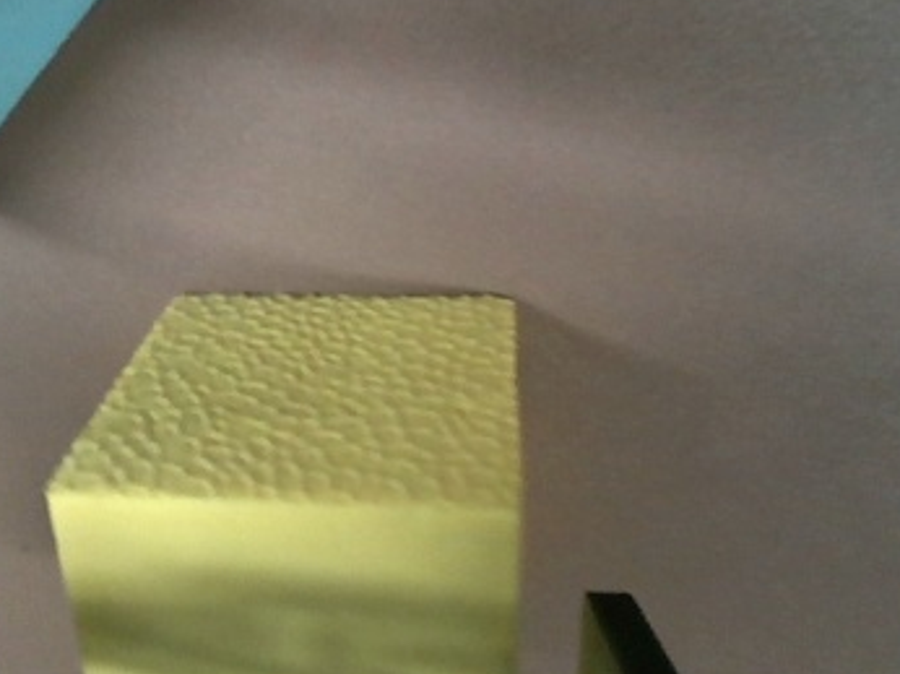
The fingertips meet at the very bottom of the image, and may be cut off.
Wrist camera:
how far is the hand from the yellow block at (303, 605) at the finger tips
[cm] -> About 4.1 cm.
